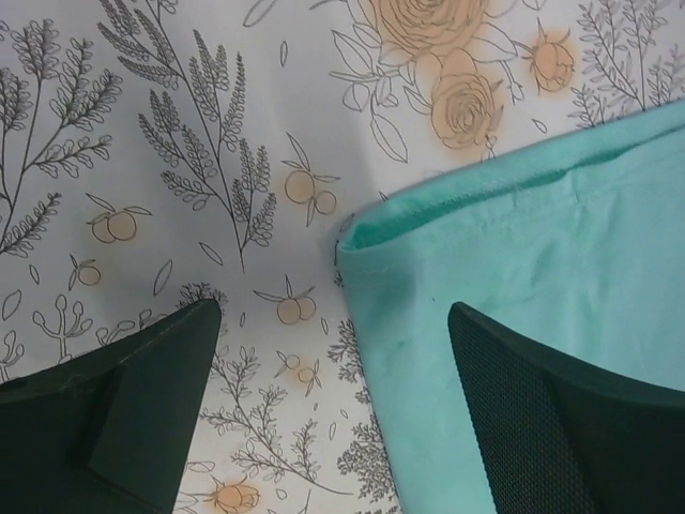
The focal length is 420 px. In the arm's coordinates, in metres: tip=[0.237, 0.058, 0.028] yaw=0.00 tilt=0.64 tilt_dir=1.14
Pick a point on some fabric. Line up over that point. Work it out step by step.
Fabric: at (554, 236)
Spot straight below the gripper: (319, 296)
Offset right in the picture ≈ 0.105 m
Offset up in the picture ≈ 0.018 m
Picture right, in the arm's axes = (cos(yaw), sin(yaw)) = (cos(0.00), sin(0.00)) = (1.000, 0.000)
Picture up, in the arm's axes = (-sin(yaw), cos(yaw)) = (0.000, 1.000)
Move = offset right × picture right + offset up × picture up = 0.105 × (1.000, 0.000) + 0.018 × (0.000, 1.000) = (0.105, 0.018) m
Target = tip + move = (0.237, 0.058) + (0.105, 0.018) = (0.342, 0.076) m
Distance to move = √(0.105² + 0.018²) = 0.107 m
Lined up already (within 0.02 m)? 0.107 ≥ 0.02, so no
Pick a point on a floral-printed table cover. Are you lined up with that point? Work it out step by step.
Floral-printed table cover: at (194, 147)
Spot straight below the gripper: (319, 296)
Offset right in the picture ≈ -0.041 m
Offset up in the picture ≈ 0.056 m
Picture right, in the arm's axes = (cos(yaw), sin(yaw)) = (cos(0.00), sin(0.00)) = (1.000, 0.000)
Picture up, in the arm's axes = (-sin(yaw), cos(yaw)) = (0.000, 1.000)
Move = offset right × picture right + offset up × picture up = -0.041 × (1.000, 0.000) + 0.056 × (0.000, 1.000) = (-0.041, 0.056) m
Target = tip + move = (0.237, 0.058) + (-0.041, 0.056) = (0.196, 0.114) m
Distance to move = √((-0.041)² + 0.056²) = 0.069 m
Lined up (within 0.02 m)? 0.069 ≥ 0.02, so no
